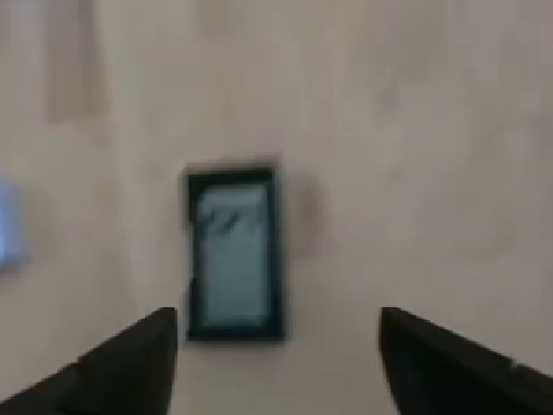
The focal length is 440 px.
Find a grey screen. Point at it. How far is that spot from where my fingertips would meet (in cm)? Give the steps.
Where the fingertips would meet: at (278, 325), depth ≈ 10.9 cm
Grey screen: at (233, 254), depth ≈ 14.8 cm
Forward = object depth − fingertip depth = 14.8 − 10.9 = 3.9 cm
Right of the fingertips ≈ -1.1 cm
Down from the fingertips ≈ -1.7 cm
Straight-line distance = √(forward² + right² + down²) = √(3.9² + (-1.1)² + (-1.7)²) = 4.4 cm
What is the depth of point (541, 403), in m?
0.061
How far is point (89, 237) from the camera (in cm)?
17.6
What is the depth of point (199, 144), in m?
0.173
